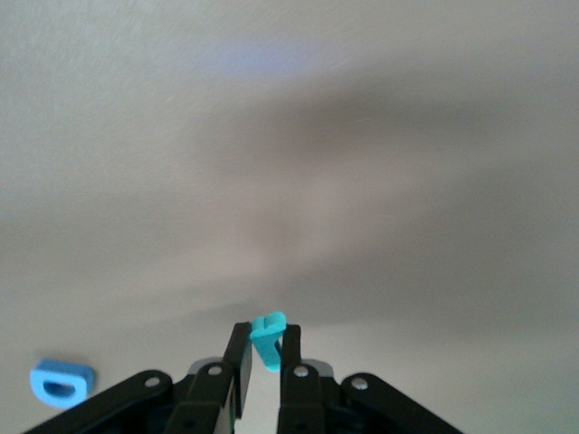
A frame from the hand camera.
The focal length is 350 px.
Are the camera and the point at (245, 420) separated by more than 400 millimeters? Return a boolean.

false

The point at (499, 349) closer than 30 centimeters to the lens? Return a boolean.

true

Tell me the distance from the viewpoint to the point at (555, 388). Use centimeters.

About 20.7 centimeters.

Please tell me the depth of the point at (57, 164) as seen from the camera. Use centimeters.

Roughly 15.6 centimeters from the viewpoint.

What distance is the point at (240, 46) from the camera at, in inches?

That's 5.4 inches.

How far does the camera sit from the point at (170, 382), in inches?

The point at (170, 382) sits about 4.4 inches away.

